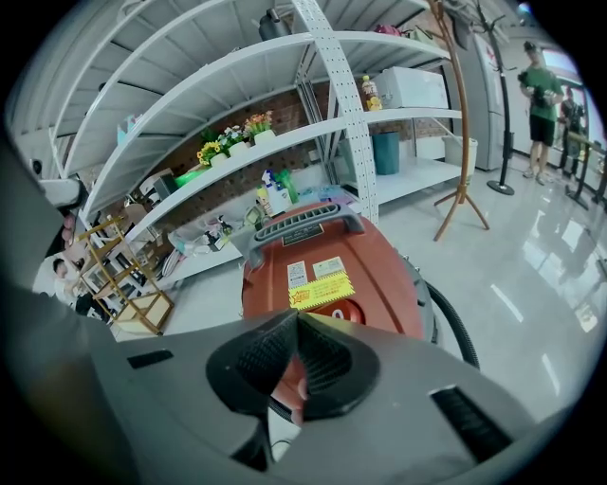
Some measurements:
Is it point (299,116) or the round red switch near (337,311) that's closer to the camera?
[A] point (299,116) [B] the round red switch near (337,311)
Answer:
[B]
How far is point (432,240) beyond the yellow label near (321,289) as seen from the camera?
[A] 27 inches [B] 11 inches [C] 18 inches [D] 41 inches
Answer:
[C]
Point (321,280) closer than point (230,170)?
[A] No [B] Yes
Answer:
[B]
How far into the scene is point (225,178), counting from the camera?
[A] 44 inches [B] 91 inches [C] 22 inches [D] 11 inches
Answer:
[A]
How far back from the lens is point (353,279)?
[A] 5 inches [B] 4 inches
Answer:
[A]
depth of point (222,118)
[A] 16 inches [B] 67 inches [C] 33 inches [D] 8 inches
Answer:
[C]
